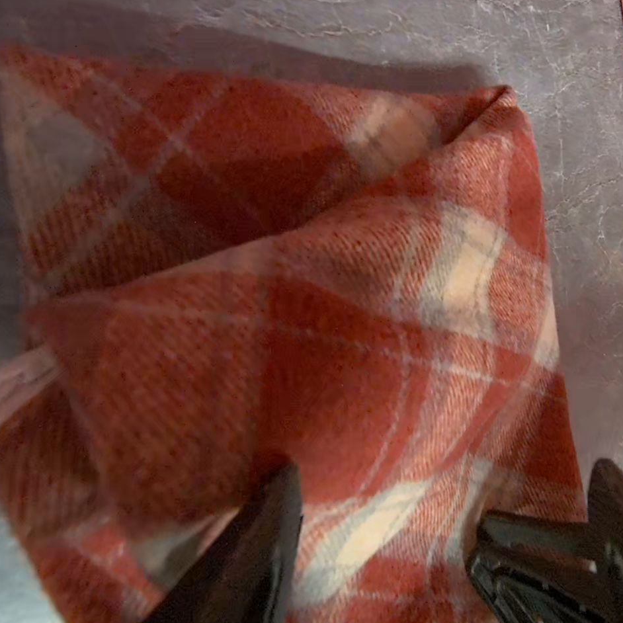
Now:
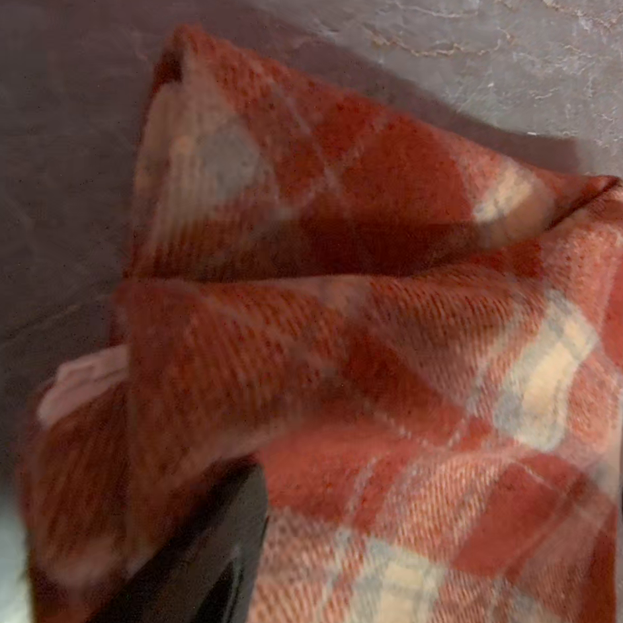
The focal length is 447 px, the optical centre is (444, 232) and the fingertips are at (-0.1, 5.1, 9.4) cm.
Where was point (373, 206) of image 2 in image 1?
[233, 160]
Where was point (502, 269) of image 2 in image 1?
[396, 194]
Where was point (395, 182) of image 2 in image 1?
[248, 134]
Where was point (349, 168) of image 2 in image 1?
[193, 131]
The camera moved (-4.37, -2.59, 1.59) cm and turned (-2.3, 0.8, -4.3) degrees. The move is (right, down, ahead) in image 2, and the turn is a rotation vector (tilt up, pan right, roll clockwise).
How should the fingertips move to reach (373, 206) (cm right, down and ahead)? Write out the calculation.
Match in image 1: (233, 160)
Lens distortion: small
With the camera's turn undone = (233, 160) rotated by (2.3, -0.8, 4.3) degrees = (230, 125)
Parallax in x = 230 − 373 = -143 px
Pixels from centre = 230 − 444 = -214 px
Depth = (focal length × move right − pixels from centre × move ahead) ÷ parallax = (447 × (-4.37) − (-214) × 1.59) ÷ (-143) = (-1953.39 − (-340.26)) ÷ (-143) = -1613.13 ÷ (-143) = 11.3 cm
Right of the camera = (x − centre x) × depth ÷ focal length = (373 − 444) × 11.3 ÷ 447 = -1.8 cm
Down from the camera = (y − centre y) × depth ÷ focal length = (206 − 232) × 11.3 ÷ 447 = -0.7 cm
Offset = (right, down, depth) − fingertips = (-1.8, -0.7, 11.3) − (-0.1, 5.1, 9.4) = (-1.7, -5.8, 1.9) cm
Between the fingers? no
